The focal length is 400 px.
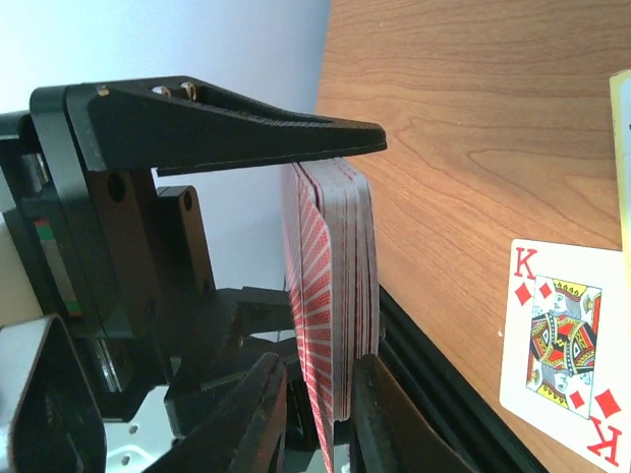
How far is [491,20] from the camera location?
0.702 feet

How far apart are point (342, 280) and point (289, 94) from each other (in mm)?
457

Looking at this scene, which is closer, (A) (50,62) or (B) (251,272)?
(A) (50,62)

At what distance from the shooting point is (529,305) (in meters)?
0.19

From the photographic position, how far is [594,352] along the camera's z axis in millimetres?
161

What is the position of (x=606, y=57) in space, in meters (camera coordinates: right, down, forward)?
(0.116, -0.072, 0.157)

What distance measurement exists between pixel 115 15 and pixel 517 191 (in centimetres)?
43.2

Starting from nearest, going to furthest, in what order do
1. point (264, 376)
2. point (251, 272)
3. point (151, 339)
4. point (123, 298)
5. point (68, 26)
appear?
point (264, 376) → point (123, 298) → point (151, 339) → point (68, 26) → point (251, 272)

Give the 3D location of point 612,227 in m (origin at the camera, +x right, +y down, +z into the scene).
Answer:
(0.117, -0.004, 0.155)

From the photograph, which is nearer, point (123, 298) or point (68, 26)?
point (123, 298)

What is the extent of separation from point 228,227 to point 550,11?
447mm

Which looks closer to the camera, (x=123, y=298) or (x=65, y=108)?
(x=65, y=108)

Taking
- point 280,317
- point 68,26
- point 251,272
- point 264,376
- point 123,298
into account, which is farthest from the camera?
point 251,272

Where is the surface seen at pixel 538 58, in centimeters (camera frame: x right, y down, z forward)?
(10.6, -8.4, 18.6)

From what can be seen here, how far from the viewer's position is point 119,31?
420 millimetres

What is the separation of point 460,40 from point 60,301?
244 millimetres

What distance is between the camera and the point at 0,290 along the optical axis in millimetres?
99

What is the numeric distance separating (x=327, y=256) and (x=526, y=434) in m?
0.17

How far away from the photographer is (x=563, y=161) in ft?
0.57

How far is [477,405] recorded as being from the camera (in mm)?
224

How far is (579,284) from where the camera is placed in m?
0.17

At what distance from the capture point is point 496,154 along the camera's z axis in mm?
211

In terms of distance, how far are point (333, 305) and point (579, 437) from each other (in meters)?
0.15
